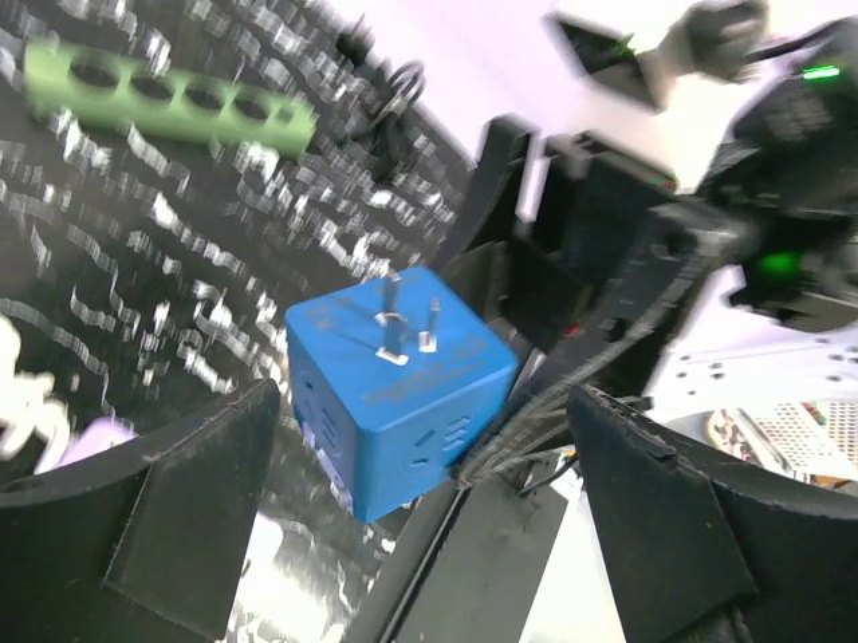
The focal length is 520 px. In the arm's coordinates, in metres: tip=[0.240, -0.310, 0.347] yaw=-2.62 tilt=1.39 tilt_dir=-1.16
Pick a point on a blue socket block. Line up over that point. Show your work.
Blue socket block: at (389, 427)
Where the gripper would land: (410, 402)
Offset right in the image ~ -0.005 m
Offset up in the image ~ -0.009 m
Image right, in the arm's axes = (cos(yaw), sin(yaw)) = (cos(-2.62), sin(-2.62)) = (-0.867, -0.498)
Image up, in the arm's axes = (-sin(yaw), cos(yaw)) = (0.498, -0.867)
Move = offset right * image right + offset up * image up = -0.005 * (-0.867, -0.498) + (-0.009) * (0.498, -0.867) = (0.000, 0.010) m
Target = tip + move = (0.240, -0.310) + (0.000, 0.010) = (0.240, -0.300) m
Length of the move = sqrt(0.000**2 + 0.010**2) = 0.010 m
Lined up to begin with (within 0.02 m)? 0.010 < 0.02, so yes
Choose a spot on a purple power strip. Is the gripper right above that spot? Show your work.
Purple power strip: at (105, 434)
Where the gripper would land: (410, 402)
Offset right in the image ~ -0.079 m
Offset up in the image ~ 0.045 m, after correcting for the viewing angle (in raw pixels, the point is below the landing spot)
Image right, in the arm's axes = (cos(yaw), sin(yaw)) = (cos(-2.62), sin(-2.62)) = (-0.867, -0.498)
Image up, in the arm's axes = (-sin(yaw), cos(yaw)) = (0.498, -0.867)
Move = offset right * image right + offset up * image up = -0.079 * (-0.867, -0.498) + 0.045 * (0.498, -0.867) = (0.091, 0.000) m
Target = tip + move = (0.240, -0.310) + (0.091, 0.000) = (0.331, -0.310) m
Length of the move = sqrt(0.091**2 + 0.000**2) = 0.091 m
Lined up (within 0.02 m)? 0.091 >= 0.02, so no
